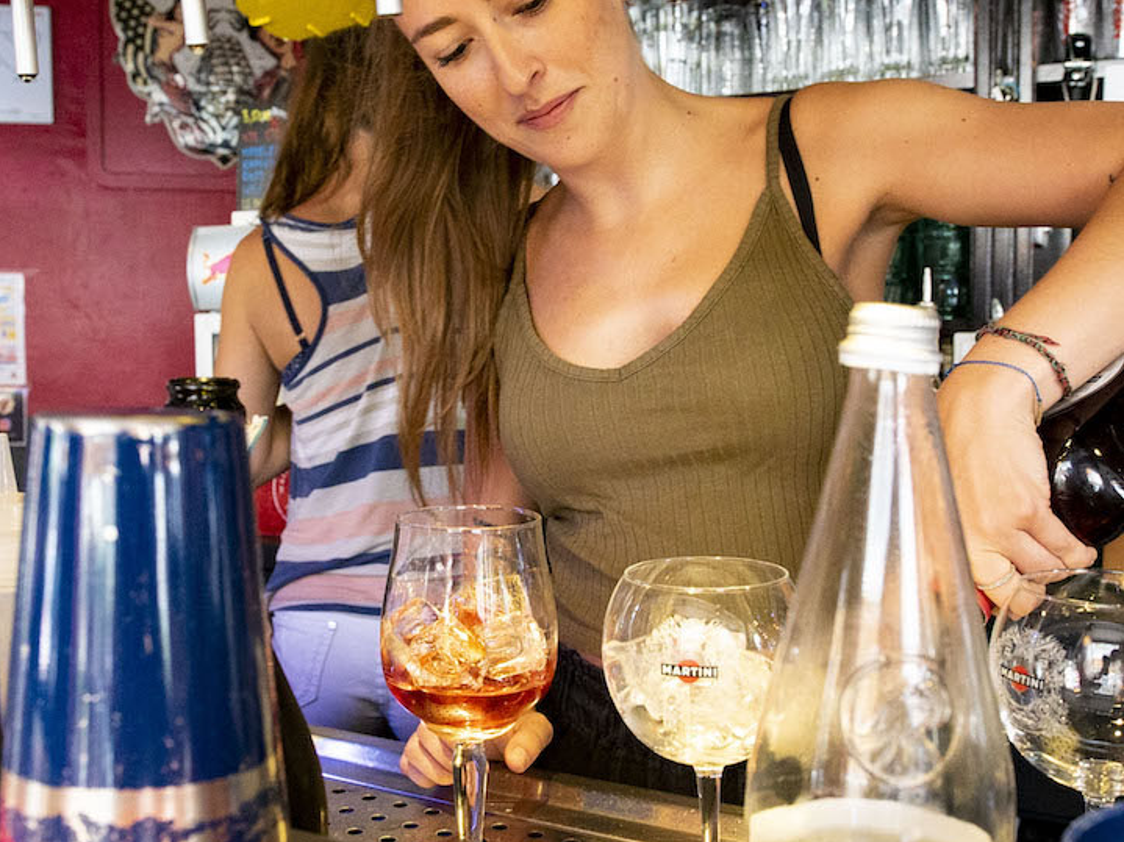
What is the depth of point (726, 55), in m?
3.02
